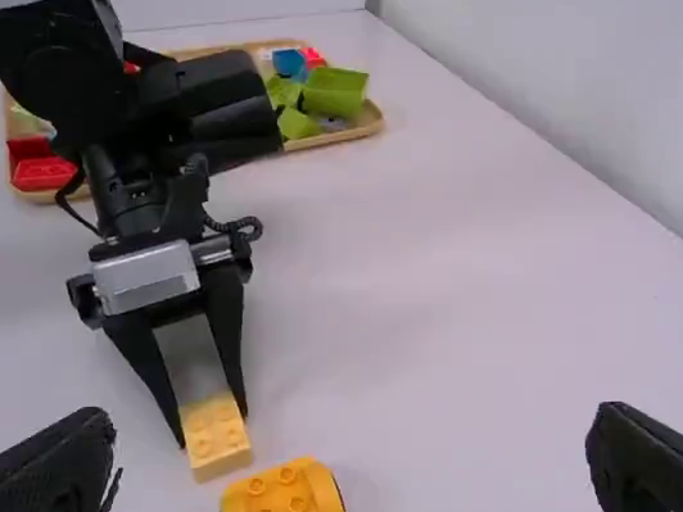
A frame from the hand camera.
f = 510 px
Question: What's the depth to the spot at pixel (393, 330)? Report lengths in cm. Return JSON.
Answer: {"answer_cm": 36.4}

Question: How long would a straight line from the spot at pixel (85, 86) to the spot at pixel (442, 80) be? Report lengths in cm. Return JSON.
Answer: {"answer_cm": 52.7}

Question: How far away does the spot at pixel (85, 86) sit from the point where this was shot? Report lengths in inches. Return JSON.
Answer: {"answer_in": 10.1}

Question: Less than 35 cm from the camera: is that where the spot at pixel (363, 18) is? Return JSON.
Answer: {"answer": false}

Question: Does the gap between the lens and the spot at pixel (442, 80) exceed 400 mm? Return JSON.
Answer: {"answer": true}

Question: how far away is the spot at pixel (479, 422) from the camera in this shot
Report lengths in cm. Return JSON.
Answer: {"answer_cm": 31.4}

